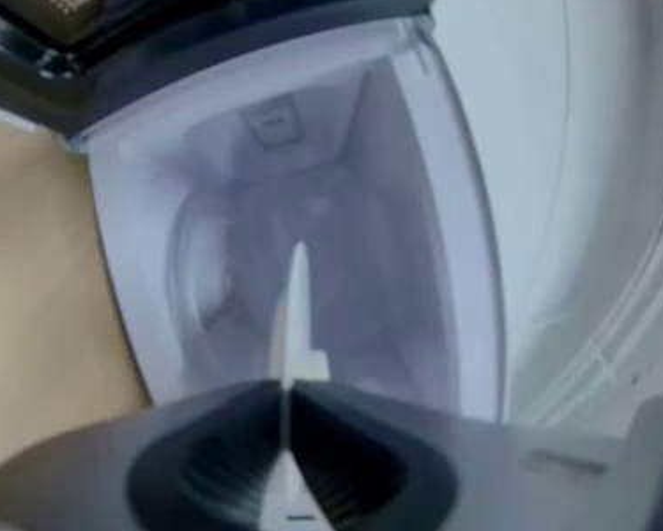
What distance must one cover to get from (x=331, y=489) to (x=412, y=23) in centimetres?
22.0

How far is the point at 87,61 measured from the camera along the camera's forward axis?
0.243 ft

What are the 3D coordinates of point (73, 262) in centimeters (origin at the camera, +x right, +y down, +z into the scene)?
(-15.6, 0.1, 11.7)

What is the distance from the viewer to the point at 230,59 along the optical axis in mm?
111

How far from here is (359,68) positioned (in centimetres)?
13.5

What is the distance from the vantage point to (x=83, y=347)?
115 millimetres

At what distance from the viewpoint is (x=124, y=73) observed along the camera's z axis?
0.091 m

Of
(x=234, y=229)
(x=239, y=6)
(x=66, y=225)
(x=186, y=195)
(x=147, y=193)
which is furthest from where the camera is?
(x=234, y=229)

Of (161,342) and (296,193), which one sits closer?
(161,342)

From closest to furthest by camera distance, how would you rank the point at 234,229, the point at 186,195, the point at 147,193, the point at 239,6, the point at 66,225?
the point at 239,6 → the point at 66,225 → the point at 147,193 → the point at 186,195 → the point at 234,229

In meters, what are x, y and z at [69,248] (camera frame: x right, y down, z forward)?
(-0.158, -0.008, 0.116)

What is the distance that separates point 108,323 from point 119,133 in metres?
0.127

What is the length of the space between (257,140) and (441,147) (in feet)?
0.716

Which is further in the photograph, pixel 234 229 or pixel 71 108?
pixel 234 229

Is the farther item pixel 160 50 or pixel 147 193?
pixel 147 193

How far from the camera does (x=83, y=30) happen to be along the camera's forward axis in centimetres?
6.1

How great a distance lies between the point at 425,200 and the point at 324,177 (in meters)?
0.252

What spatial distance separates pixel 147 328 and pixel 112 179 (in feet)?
0.332

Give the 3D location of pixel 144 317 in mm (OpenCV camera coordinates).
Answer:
(-118, 36, 144)

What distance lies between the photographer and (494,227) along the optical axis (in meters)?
0.139

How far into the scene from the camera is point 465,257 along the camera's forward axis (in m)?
0.142

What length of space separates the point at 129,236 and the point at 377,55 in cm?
18.5

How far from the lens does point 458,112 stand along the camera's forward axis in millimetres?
131
